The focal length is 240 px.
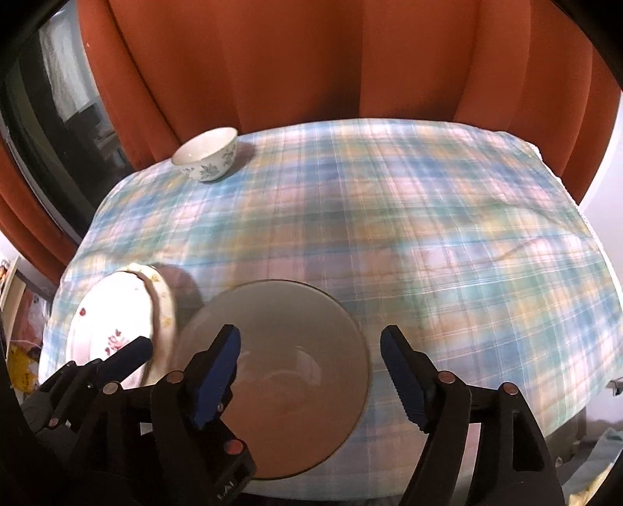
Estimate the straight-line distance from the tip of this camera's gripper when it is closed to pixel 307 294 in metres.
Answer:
0.031

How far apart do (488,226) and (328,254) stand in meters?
0.229

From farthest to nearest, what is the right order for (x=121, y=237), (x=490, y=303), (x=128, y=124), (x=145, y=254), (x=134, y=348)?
(x=128, y=124), (x=121, y=237), (x=145, y=254), (x=490, y=303), (x=134, y=348)

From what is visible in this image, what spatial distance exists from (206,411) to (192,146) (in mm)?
452

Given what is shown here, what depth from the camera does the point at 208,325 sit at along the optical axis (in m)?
0.157

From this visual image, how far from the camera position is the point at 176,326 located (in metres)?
0.199

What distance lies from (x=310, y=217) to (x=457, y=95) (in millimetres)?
473

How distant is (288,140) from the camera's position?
43.6 centimetres

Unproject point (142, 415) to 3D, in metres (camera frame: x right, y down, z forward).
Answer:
(-0.062, 0.055, 0.060)

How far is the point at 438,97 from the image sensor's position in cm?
38.0

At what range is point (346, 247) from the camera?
27.3 centimetres

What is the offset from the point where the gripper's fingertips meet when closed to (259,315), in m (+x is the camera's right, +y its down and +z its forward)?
(-0.036, -0.003, 0.035)

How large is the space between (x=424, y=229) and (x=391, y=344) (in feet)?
0.723

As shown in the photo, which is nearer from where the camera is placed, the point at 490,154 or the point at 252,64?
the point at 252,64

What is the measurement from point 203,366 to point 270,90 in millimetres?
507

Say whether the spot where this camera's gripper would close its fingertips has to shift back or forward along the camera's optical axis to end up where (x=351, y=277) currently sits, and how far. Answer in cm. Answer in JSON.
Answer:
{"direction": "forward", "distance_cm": 12.0}

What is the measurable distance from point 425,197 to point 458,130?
284 millimetres

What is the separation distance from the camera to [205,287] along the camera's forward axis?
10.43 inches

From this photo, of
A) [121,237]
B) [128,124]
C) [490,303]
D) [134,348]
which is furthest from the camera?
[128,124]

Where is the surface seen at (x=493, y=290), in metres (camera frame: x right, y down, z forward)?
(0.209, 0.027, 0.214)

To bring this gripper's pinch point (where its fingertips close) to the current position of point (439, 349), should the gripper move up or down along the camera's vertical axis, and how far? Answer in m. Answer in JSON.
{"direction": "down", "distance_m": 0.041}

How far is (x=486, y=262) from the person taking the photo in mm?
234

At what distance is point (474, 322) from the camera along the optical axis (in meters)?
0.200

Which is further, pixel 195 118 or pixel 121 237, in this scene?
pixel 195 118

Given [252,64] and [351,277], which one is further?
[252,64]

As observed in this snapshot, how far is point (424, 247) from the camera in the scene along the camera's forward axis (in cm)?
25.8

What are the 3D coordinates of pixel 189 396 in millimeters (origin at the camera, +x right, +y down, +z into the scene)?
(-41, 44, 66)
